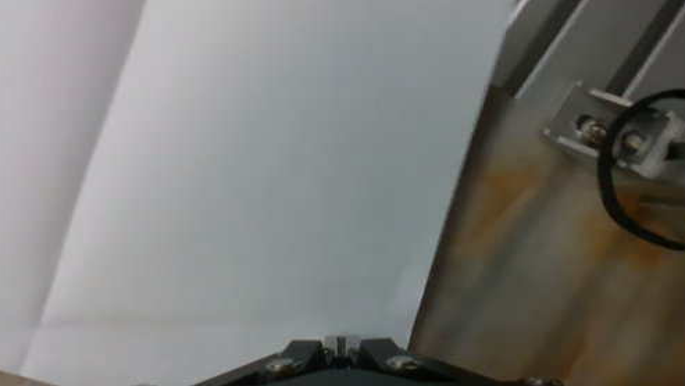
Looking at this photo, what's the depth of point [236, 39]? Reply in plain English. Looks like 263 millimetres.
depth of point [589, 274]
Reply in plain English. It's 274 millimetres away.
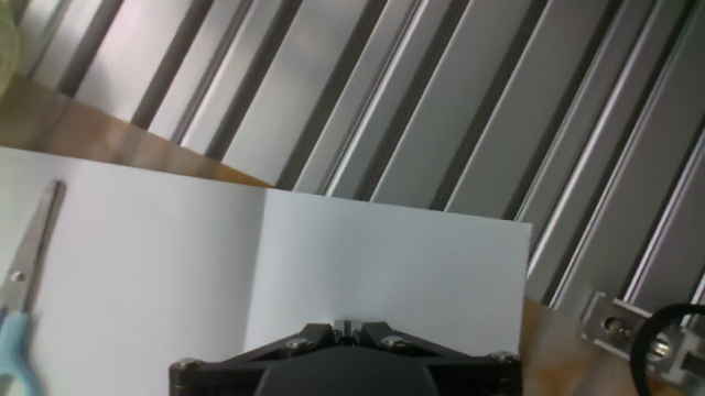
Looking at this photo, what's the depth of point [316, 199]? Reply in plain English. Looks like 263 millimetres.
depth of point [512, 173]
Reply in plain English. It's 276 millimetres away.
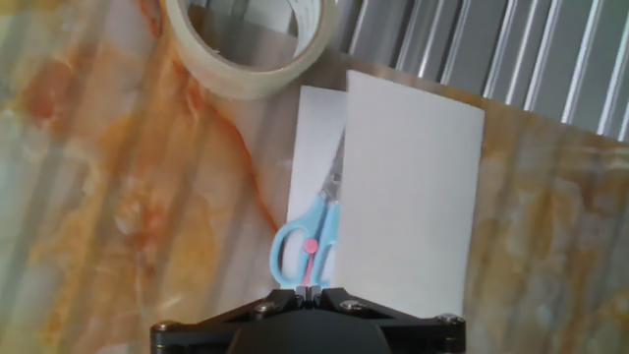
Looking at this photo, what's the depth of point [32, 237]? Reply in plain English. Looks like 272 millimetres.
depth of point [338, 71]
Reply in plain English. It's 320 millimetres away.
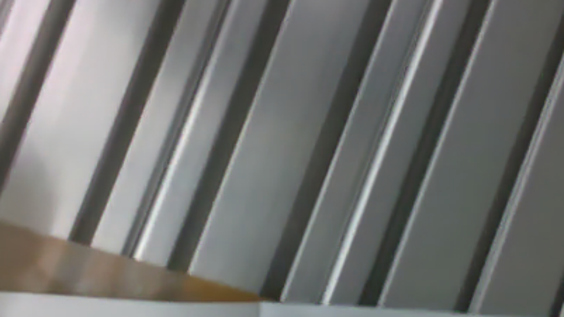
Looking at this photo, what's the depth of point [132, 219]? Reply in plain English. Looks like 260 millimetres.
depth of point [7, 238]
Reply in plain English. It's 256 millimetres away.
